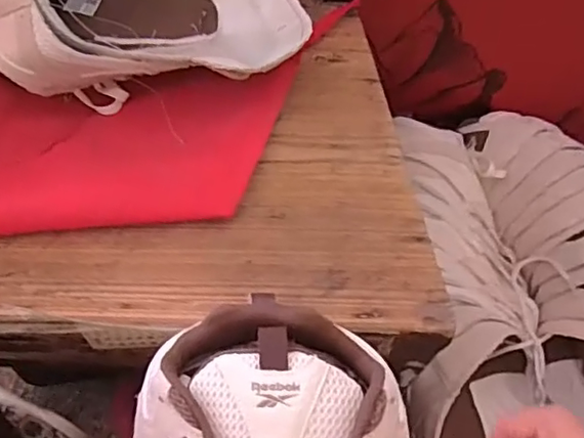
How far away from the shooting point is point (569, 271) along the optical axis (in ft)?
2.197

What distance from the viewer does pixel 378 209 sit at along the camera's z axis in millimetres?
443

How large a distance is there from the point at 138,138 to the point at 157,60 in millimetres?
67

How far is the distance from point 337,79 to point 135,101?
172mm

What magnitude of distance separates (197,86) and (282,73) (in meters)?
0.072

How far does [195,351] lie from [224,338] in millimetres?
19

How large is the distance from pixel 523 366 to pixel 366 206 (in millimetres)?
320

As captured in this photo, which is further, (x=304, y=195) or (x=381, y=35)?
(x=381, y=35)

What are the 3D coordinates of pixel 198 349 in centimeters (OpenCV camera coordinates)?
(-5.5, 7.5, 34.0)

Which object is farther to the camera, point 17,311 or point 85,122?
point 85,122

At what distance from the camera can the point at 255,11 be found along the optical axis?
0.491 metres

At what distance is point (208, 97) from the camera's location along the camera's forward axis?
471mm

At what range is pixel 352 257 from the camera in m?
0.419

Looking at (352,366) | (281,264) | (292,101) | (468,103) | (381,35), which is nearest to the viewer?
(352,366)

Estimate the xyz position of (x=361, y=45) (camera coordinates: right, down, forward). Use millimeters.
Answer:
(60, -156, 541)

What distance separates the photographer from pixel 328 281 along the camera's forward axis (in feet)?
1.334

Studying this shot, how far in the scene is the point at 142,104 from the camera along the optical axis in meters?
0.460

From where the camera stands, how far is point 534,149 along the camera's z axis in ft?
2.368

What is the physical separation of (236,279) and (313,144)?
136 mm

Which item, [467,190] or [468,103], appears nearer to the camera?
[467,190]

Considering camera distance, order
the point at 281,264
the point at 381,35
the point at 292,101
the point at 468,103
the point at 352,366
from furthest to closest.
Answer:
the point at 468,103 > the point at 381,35 > the point at 292,101 > the point at 281,264 > the point at 352,366

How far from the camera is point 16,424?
72.8 cm

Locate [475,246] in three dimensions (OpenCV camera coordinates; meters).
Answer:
(0.188, 0.027, 0.661)
